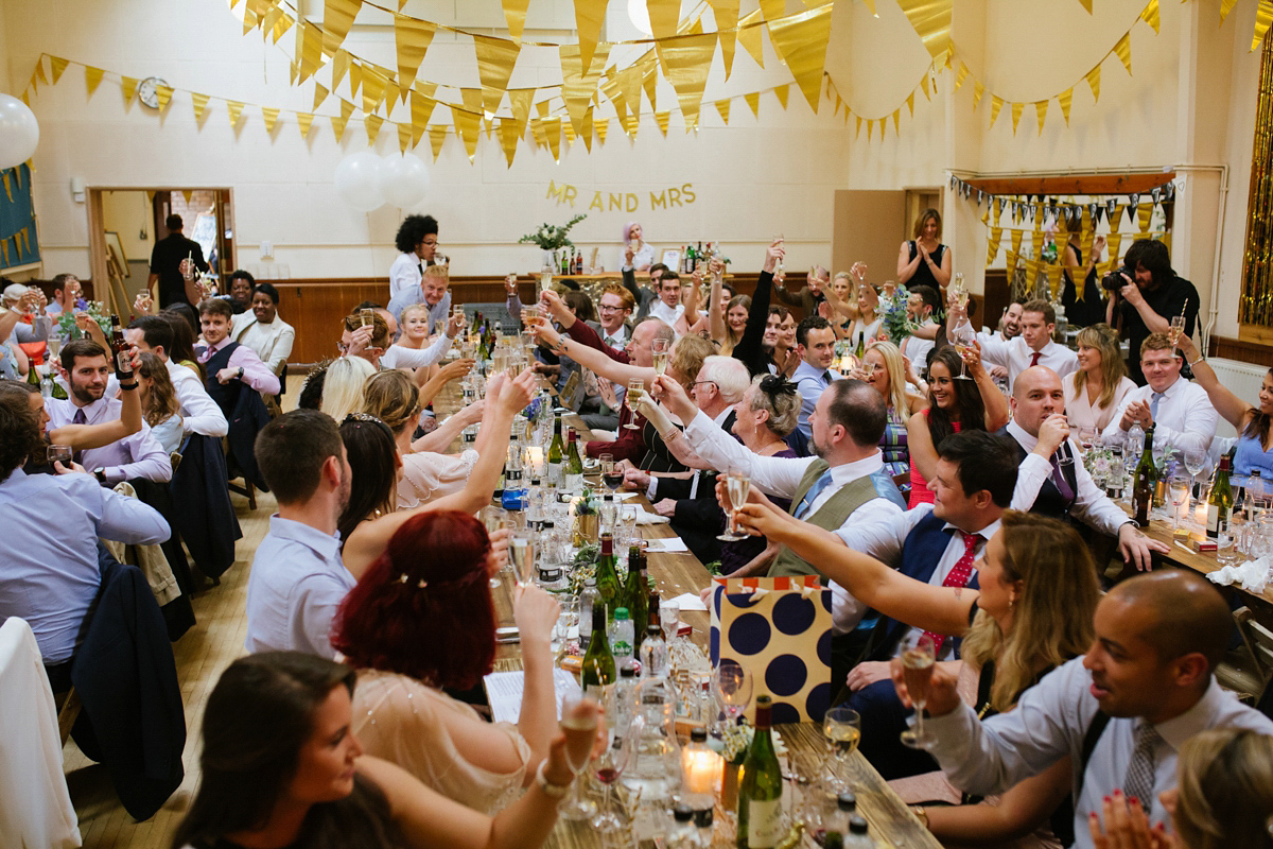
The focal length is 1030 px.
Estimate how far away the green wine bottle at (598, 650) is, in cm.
234.4
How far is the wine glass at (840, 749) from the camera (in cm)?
190.8
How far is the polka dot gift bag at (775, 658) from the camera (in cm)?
216.0
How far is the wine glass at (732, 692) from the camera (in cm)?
206.8
